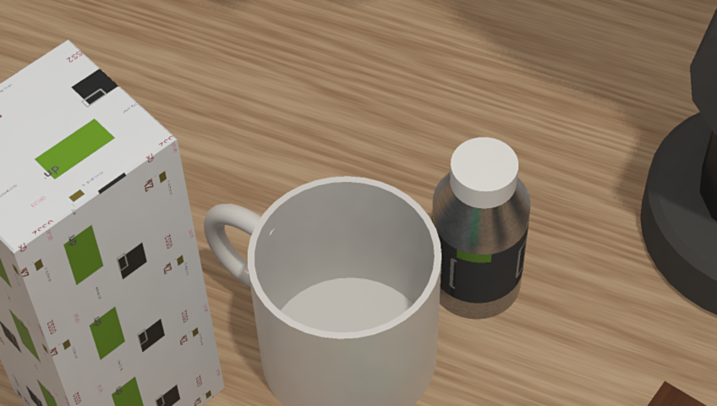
Query: Taking the box at <96, 247> as the closer one, how much farther is the bottle at <481, 229>?
Result: 11.3 centimeters
Query: In this image, which is closer: the point at <319, 346> or the point at <522, 38>?
Result: The point at <319, 346>
Query: How far off is the mug at <339, 285> from whoever took this picture?
Result: 74.9 centimeters
